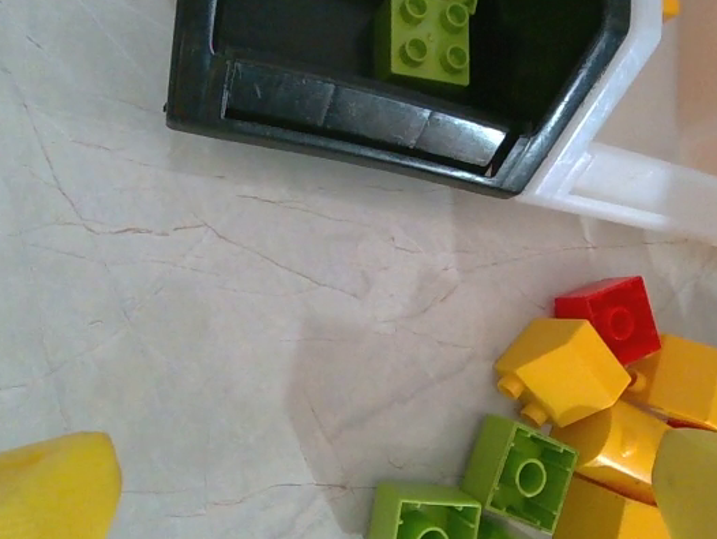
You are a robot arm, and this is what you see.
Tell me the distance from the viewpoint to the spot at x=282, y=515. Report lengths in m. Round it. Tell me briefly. Depth: 0.18 meters.
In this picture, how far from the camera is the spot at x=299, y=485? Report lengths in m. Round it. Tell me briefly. Maybe 0.19 meters.
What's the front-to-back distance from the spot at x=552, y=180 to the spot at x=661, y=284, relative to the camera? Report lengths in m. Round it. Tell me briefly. The gap is 0.06 meters.
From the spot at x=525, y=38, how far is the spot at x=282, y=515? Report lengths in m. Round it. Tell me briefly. Just about 0.18 meters.
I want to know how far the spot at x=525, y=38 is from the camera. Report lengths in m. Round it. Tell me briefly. Estimated at 0.18 meters.
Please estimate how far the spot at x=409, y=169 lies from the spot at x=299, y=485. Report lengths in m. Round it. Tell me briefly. They're about 0.11 meters apart.
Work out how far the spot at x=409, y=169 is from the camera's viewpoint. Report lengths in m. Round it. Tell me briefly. The depth is 0.17 meters.
